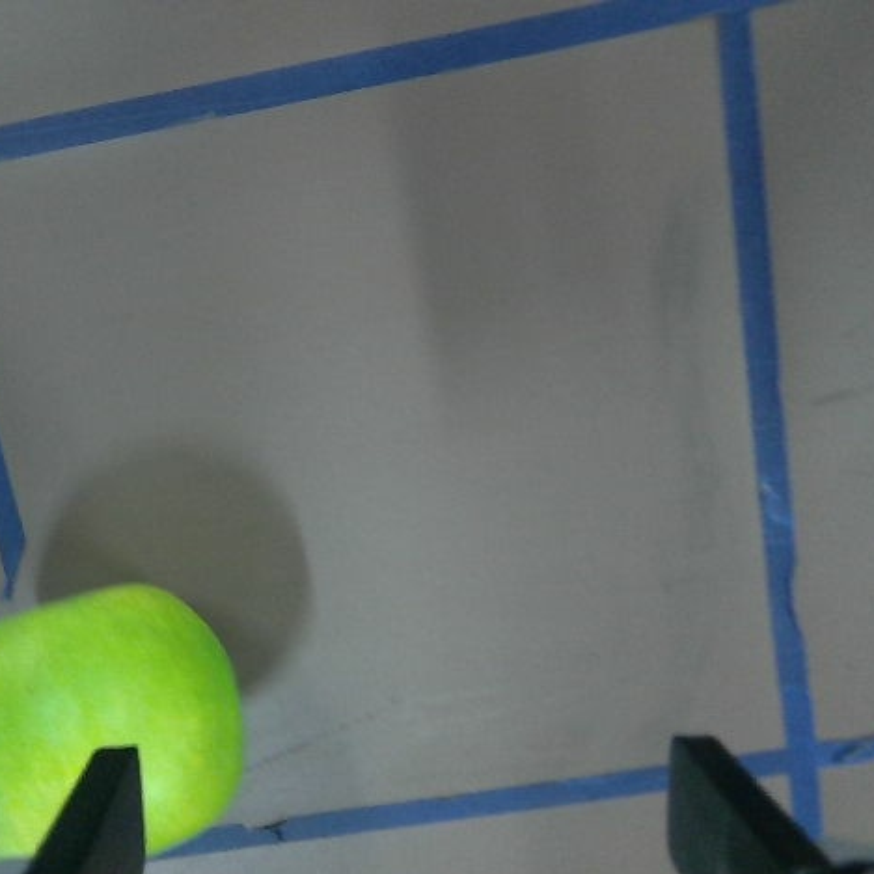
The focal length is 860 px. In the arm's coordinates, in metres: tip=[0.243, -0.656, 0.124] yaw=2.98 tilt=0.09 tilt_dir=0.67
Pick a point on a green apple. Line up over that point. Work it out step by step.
Green apple: pixel (114, 666)
Spot straight below the gripper: (396, 571)
Gap right in the picture ≈ -0.075 m
Gap up in the picture ≈ -0.008 m
Picture right, in the arm's axes = (cos(yaw), sin(yaw)) = (cos(2.98), sin(2.98)) = (-0.987, 0.161)
Picture up, in the arm's axes = (-sin(yaw), cos(yaw)) = (-0.161, -0.987)
Move = gap right × picture right + gap up × picture up = -0.075 × (-0.987, 0.161) + (-0.008) × (-0.161, -0.987) = (0.075, -0.004) m
Target = tip + move = (0.243, -0.656) + (0.075, -0.004) = (0.318, -0.660) m
Distance to move = √(0.075² + (-0.004)²) = 0.075 m
Lined up already (within 0.02 m)? 0.075 ≥ 0.02, so no
